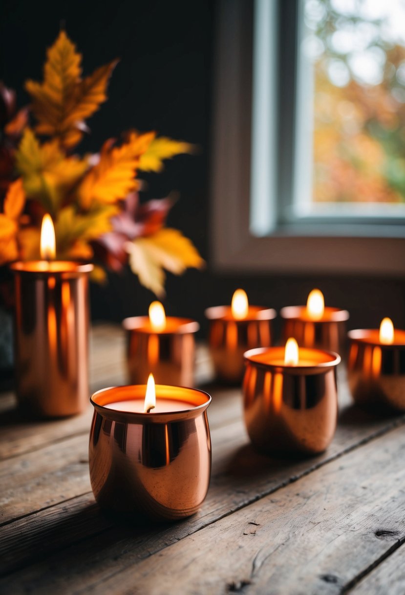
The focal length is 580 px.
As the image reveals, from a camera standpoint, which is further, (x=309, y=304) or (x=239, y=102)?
(x=239, y=102)

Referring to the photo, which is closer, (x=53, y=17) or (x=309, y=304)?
(x=309, y=304)

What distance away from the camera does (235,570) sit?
44 centimetres

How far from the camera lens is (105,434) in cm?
51

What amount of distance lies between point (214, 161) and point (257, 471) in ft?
2.99

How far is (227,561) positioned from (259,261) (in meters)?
0.95

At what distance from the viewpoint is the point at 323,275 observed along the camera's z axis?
1.31 meters

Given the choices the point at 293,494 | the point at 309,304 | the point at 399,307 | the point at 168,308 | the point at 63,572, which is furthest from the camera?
the point at 168,308

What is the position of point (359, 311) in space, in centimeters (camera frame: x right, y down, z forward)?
(35, 3, 129)

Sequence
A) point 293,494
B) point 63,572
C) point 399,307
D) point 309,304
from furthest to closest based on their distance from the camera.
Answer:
point 399,307, point 309,304, point 293,494, point 63,572

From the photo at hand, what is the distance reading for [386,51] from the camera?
1321mm

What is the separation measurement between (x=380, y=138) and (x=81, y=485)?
1.10 m

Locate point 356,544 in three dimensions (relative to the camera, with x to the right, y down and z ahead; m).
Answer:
(0.13, 0.20, 0.48)

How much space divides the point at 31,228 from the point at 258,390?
421 millimetres

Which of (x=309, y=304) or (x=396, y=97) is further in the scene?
(x=396, y=97)

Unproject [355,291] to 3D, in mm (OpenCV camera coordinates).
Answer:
(338, -12, 1282)

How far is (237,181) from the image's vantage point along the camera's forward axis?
4.45 feet

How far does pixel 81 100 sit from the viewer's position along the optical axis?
2.61 feet

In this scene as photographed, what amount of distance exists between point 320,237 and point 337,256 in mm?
57

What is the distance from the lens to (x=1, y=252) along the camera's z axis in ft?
2.63

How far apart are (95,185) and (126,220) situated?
0.18 meters

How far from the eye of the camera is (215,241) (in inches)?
54.7

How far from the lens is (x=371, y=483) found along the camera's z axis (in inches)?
23.8
